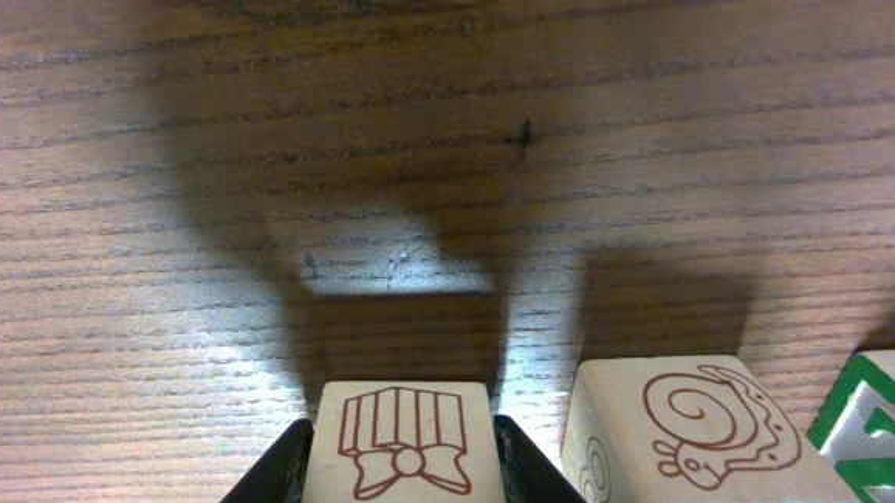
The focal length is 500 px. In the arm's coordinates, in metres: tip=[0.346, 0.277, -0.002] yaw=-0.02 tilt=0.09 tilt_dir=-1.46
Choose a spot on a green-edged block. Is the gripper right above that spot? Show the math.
Green-edged block: at (852, 432)
Where the gripper would land: (393, 429)
Gap right in the image ≈ 0.086 m
Gap up in the image ≈ 0.006 m
Image right, in the arm's axes = (cos(yaw), sin(yaw)) = (cos(-0.02), sin(-0.02)) = (1.000, -0.020)
Image up, in the arm's axes = (-sin(yaw), cos(yaw)) = (0.020, 1.000)
Move = gap right * image right + gap up * image up = 0.086 * (1.000, -0.020) + 0.006 * (0.020, 1.000) = (0.086, 0.004) m
Goal = tip + move = (0.346, 0.277) + (0.086, 0.004) = (0.432, 0.281) m
Length of the move = sqrt(0.086^2 + 0.004^2) = 0.086 m
Lined up (within 0.02 m)? 0.086 >= 0.02, so no
